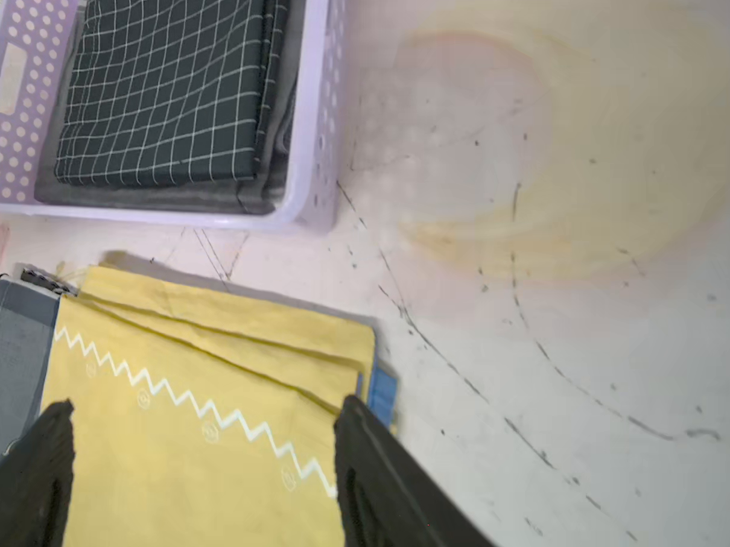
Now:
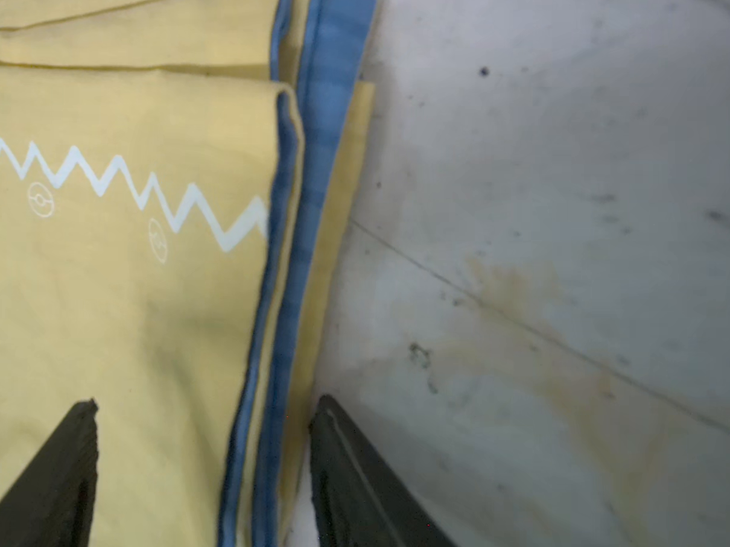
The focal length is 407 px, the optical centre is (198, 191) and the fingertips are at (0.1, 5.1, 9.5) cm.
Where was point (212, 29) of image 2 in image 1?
[325, 384]
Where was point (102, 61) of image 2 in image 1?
[261, 371]
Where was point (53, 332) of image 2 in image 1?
[207, 518]
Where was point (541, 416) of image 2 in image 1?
out of view
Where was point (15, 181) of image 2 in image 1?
[194, 417]
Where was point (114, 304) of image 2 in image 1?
[255, 508]
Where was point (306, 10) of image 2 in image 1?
[368, 388]
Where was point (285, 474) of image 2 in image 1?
out of view
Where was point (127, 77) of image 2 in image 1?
[278, 388]
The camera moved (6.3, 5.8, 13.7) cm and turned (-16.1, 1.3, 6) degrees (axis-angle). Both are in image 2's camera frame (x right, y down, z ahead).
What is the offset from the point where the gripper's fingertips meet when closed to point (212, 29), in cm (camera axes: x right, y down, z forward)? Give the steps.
In image 1: (325, 384)
Lens distortion: small, but non-square pixels can throw off triangulation
Depth ≈ 9.4 cm
Right of the camera ≈ 0.3 cm
Down from the camera ≈ -3.5 cm
From the fingertips = (right, down, depth) - fingertips = (0.3, -3.5, 9.4) - (0.1, 5.1, 9.5) = (0.2, -8.6, -0.1) cm
Between the fingers? no
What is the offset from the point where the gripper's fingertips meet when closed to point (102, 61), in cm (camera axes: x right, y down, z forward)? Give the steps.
In image 1: (261, 371)
Lens distortion: small, but non-square pixels can throw off triangulation
Depth ≈ 11.4 cm
Right of the camera ≈ -2.7 cm
Down from the camera ≈ -3.4 cm
From the fingertips = (right, down, depth) - fingertips = (-2.7, -3.4, 11.4) - (0.1, 5.1, 9.5) = (-2.8, -8.5, 1.9) cm
Between the fingers? no
